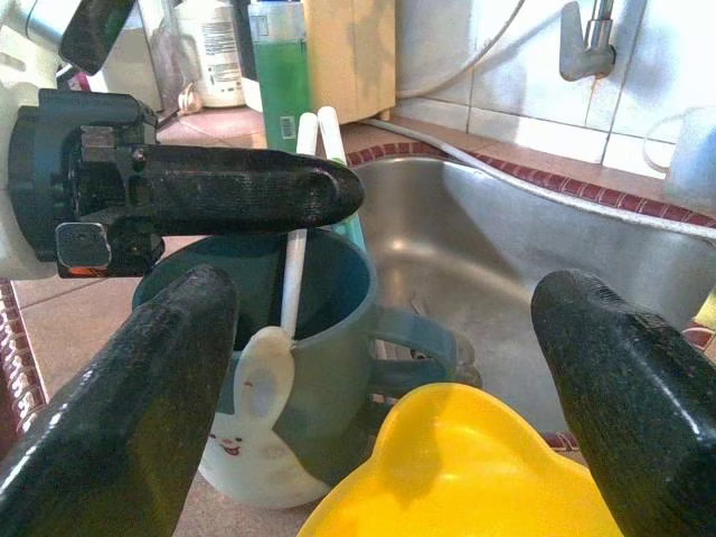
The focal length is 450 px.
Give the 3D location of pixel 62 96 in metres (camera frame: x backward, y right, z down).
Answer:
(-0.130, -0.087, -0.048)

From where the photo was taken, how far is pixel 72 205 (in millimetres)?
128

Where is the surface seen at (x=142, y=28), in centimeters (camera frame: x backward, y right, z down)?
(-75.2, -36.4, -39.4)

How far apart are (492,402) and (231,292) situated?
0.316 ft

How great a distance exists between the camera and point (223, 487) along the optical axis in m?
0.17

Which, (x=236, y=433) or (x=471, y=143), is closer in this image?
(x=236, y=433)

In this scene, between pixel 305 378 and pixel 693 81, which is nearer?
pixel 305 378

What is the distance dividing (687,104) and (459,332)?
1.031 feet

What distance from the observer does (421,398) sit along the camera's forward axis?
146 millimetres

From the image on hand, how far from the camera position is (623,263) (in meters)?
0.43

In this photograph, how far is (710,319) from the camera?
0.864 ft

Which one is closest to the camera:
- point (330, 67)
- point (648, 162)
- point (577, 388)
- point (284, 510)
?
point (577, 388)

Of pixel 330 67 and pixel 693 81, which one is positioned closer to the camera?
pixel 693 81

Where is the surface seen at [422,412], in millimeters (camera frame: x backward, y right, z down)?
(-145, 20, 48)

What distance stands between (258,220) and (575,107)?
18.89 inches

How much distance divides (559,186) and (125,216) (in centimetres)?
44.3

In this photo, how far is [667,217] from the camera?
403mm

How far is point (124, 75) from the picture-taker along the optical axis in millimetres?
752

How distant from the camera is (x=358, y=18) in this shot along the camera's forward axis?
0.57 meters

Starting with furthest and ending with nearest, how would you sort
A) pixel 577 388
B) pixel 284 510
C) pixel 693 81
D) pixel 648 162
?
pixel 648 162 → pixel 693 81 → pixel 284 510 → pixel 577 388

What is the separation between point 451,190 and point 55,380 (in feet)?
1.51

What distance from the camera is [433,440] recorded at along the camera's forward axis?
0.465ft

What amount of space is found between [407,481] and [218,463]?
6.6cm
